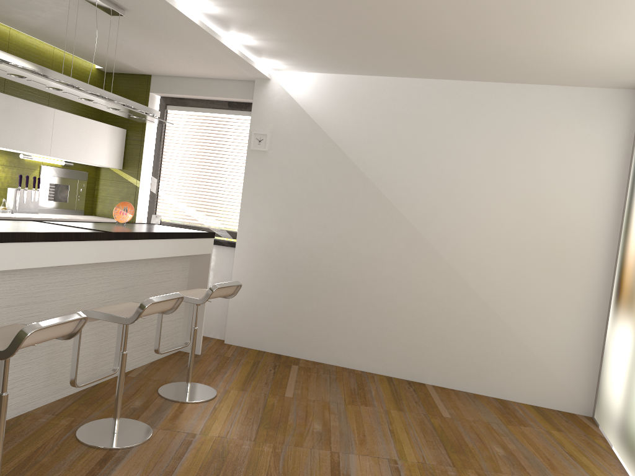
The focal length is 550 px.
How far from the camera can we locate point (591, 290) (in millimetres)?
4627

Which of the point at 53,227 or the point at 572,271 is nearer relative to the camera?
the point at 53,227

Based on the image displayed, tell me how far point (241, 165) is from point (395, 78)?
184 cm

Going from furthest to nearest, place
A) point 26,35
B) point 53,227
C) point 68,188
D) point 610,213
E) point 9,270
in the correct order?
point 68,188 > point 26,35 > point 610,213 > point 53,227 > point 9,270

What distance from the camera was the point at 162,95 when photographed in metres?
5.94

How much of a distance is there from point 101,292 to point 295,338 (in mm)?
2055

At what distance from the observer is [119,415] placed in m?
3.20

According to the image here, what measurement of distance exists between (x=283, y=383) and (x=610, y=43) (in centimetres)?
342

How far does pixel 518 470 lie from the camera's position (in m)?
3.40

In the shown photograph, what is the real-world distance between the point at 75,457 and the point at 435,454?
83.0 inches

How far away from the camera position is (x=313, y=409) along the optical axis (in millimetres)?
4009

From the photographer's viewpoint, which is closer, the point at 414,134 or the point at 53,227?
the point at 53,227

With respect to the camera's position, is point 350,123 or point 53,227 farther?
point 350,123

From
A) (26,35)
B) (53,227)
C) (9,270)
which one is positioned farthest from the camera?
(26,35)

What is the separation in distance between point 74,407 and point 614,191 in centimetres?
441

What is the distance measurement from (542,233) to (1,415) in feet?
13.6

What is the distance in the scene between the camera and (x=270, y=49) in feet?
15.4

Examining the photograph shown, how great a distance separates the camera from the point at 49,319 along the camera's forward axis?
7.42 ft

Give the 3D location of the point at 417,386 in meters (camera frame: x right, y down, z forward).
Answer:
(0.89, 1.32, 4.90)

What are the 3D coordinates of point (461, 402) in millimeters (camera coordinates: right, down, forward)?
(1199, 1375, 4592)

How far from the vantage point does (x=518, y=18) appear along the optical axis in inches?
132

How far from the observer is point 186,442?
10.6 feet

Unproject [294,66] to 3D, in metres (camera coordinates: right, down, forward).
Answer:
(-0.22, -1.60, 5.14)
